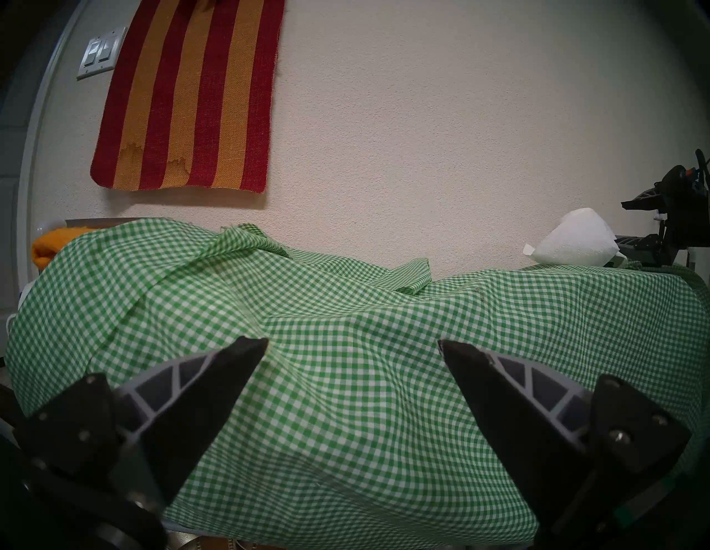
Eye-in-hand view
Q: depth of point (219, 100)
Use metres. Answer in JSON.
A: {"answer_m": 0.451}
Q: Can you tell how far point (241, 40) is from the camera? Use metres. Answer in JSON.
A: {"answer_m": 0.437}
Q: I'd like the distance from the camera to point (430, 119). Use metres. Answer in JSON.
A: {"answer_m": 0.510}
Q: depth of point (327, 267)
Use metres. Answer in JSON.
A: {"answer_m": 0.355}
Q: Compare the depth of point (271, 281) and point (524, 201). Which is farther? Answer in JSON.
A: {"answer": "point (524, 201)"}
